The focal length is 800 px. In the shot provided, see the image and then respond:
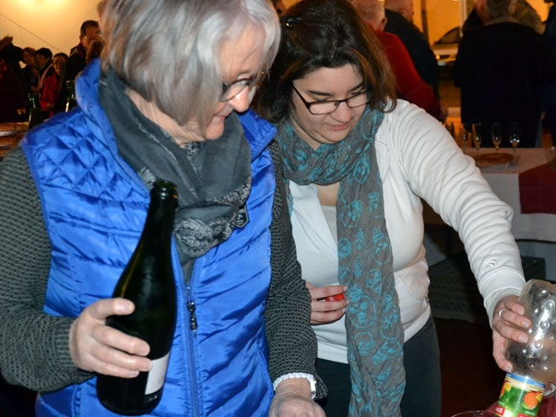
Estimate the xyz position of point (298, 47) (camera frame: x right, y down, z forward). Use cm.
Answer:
(4, -32, 163)

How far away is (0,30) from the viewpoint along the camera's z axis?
12.9 m

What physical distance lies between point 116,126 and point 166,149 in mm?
77

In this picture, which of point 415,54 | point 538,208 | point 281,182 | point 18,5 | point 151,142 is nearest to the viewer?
point 151,142

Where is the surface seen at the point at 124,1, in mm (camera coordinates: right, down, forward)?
(-213, -286, 1134)

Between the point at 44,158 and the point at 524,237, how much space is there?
300 centimetres

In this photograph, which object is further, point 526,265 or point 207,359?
point 526,265

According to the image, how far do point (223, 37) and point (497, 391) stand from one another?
274 centimetres

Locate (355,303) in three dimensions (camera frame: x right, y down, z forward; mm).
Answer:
(174, 214, 1786)

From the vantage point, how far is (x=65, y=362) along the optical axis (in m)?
1.12

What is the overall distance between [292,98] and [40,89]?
844cm

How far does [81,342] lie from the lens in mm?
1036

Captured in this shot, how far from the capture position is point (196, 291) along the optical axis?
1217mm

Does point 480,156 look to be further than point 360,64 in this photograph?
Yes

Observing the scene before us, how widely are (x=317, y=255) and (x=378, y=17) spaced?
134 inches

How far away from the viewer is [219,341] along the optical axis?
1253 millimetres

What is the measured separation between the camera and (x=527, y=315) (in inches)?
50.9

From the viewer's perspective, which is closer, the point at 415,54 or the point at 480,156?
the point at 480,156

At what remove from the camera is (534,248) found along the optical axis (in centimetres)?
449

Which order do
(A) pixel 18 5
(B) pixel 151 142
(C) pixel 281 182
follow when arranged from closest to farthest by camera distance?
(B) pixel 151 142
(C) pixel 281 182
(A) pixel 18 5

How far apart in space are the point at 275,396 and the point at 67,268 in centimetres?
43

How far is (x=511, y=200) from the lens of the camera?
12.4ft

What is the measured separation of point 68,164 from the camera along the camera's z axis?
1154mm
